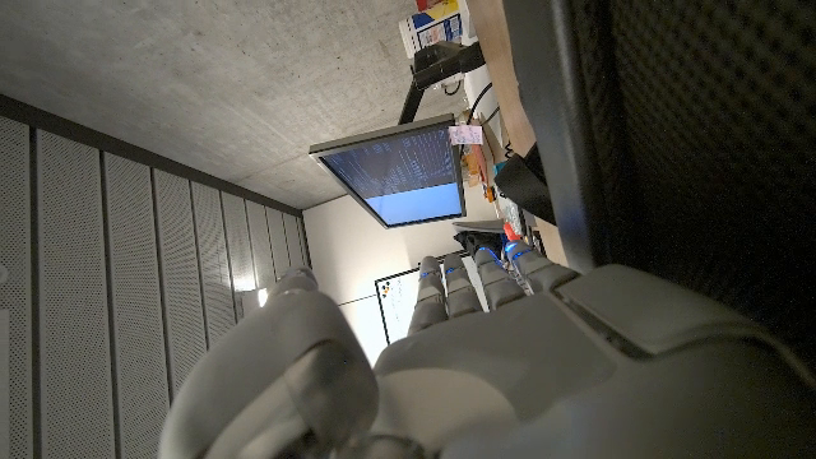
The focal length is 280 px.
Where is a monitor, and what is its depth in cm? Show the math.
Pixel: (392, 165)
Edge pixels: (341, 184), (459, 164)
Apparent size = √((459 − 341)² + (184 − 164)²) = 120 px
Actual size ≈ 35.2 cm
Distance = focal length × actual size ÷ apparent size = 280 × 35.2 ÷ 120 = 82.1 cm
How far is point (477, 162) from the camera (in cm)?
148.4
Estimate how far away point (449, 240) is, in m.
2.309
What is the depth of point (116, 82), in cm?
105.3
